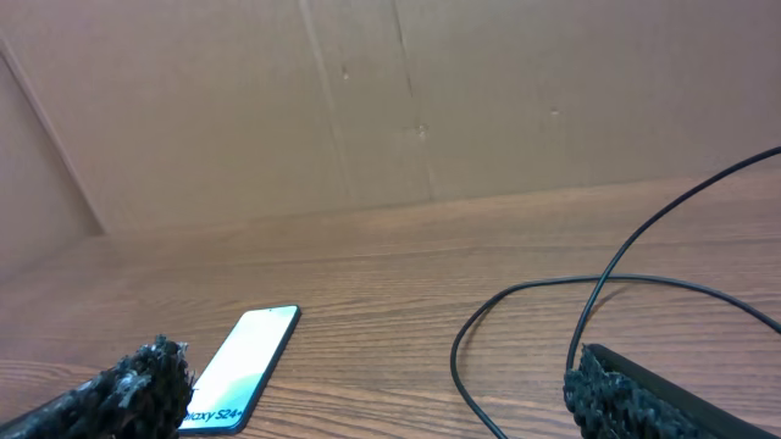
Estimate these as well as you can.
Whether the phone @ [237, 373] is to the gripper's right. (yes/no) No.
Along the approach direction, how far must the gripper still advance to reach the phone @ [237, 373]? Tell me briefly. The remaining forward travel before the fingers are even with the phone @ [237, 373] is 21.2 cm.
